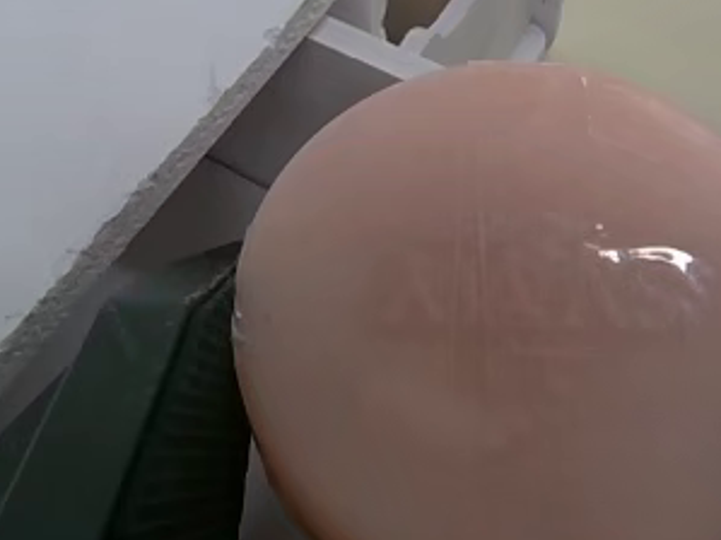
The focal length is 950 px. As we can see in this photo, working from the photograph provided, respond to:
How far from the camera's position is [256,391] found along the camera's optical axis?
86mm

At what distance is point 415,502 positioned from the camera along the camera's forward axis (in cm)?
8.0

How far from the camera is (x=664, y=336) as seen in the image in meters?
0.081

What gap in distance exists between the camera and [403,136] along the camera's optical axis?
9.1cm

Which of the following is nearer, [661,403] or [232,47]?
[661,403]

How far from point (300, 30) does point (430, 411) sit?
59 mm

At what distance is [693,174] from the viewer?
0.284ft

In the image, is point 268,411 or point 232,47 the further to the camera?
point 232,47

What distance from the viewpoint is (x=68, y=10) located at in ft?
0.386

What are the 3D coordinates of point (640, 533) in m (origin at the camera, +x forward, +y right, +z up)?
(0.077, 0.022, -0.021)

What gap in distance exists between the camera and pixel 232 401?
3.62 inches

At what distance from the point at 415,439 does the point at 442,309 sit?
0.037 feet

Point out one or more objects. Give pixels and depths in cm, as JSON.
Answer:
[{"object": "round peach makeup sponge", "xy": [524, 389], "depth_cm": 8.1}]

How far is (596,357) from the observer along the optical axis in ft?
0.266

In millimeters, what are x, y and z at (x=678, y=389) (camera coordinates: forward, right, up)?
(80, 27, -10)

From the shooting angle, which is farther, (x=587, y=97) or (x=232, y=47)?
(x=232, y=47)

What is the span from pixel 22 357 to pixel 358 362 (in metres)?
0.032
